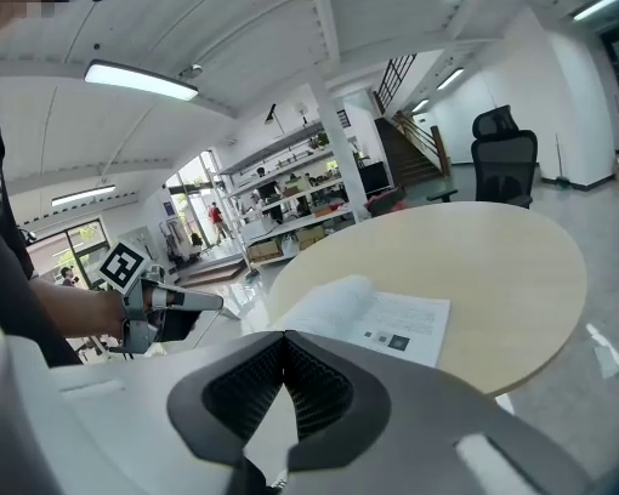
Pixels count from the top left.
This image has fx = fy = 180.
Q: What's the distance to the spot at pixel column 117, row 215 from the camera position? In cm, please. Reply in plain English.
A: The distance from the camera to the spot at pixel column 117, row 215 is 310.6 centimeters.
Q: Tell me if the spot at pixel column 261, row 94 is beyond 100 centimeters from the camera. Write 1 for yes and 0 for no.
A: 1
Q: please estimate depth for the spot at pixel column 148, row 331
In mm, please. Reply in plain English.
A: Looking through the camera, the spot at pixel column 148, row 331 is about 188 millimeters away.
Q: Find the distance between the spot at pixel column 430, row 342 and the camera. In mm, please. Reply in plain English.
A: The distance from the camera to the spot at pixel column 430, row 342 is 244 millimeters.
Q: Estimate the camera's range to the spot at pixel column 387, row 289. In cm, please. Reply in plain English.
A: Looking through the camera, the spot at pixel column 387, row 289 is about 41.1 centimeters away.
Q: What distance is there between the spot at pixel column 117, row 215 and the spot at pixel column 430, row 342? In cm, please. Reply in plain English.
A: Going straight from the spot at pixel column 117, row 215 to the spot at pixel column 430, row 342 covers 576.7 centimeters.
